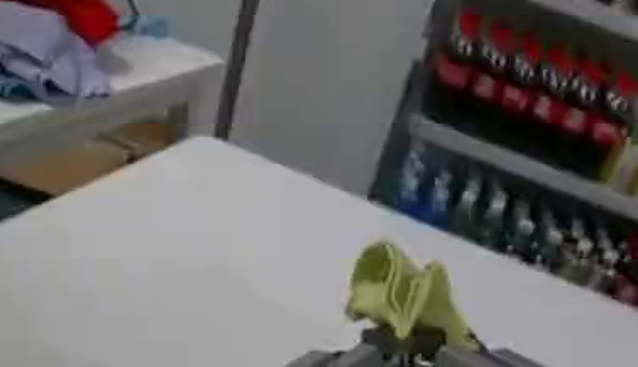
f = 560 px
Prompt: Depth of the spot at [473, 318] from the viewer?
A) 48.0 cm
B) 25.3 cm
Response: A

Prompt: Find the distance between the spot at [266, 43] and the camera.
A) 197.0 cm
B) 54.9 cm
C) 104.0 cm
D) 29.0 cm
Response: A

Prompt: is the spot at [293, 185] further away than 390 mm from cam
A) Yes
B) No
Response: A

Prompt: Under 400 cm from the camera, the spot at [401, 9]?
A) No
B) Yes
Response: B

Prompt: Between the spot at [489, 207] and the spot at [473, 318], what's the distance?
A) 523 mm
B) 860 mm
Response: B

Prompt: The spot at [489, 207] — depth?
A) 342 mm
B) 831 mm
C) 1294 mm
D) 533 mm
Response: C

